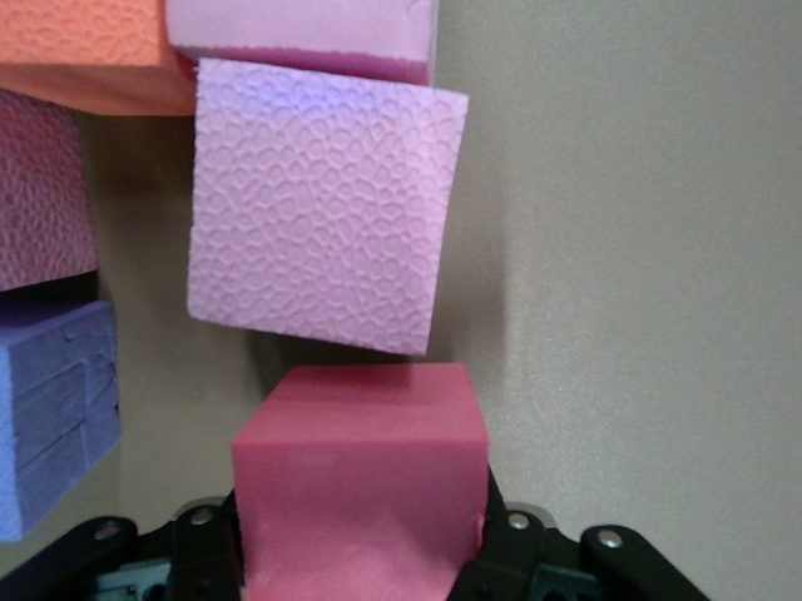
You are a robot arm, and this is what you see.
Prompt: Pushing the orange block at (83, 56) in a straight line until it touches the red cube at (357, 488): which way does the orange block at (83, 56) travel in the camera's view, right or left?
Response: Right

Prompt: Which is nearer the left edge of the frame, the orange block at (83, 56) or the red cube at (357, 488)?
Response: The orange block

Prompt: Someone behind the camera is looking at the purple block at (50, 413). Which way should they turn their head to see the pink cube at (320, 207), right or left?
Response: Right

Prompt: Where would you grab the purple block at (50, 413), its right or left side, to pull it in toward the middle of the image?
Response: Right

Prompt: Suppose the gripper picks items starting from the bottom of the frame and working up. Which of the pink cube at (320, 207) or the orange block at (83, 56) does it pick first?
Response: The pink cube

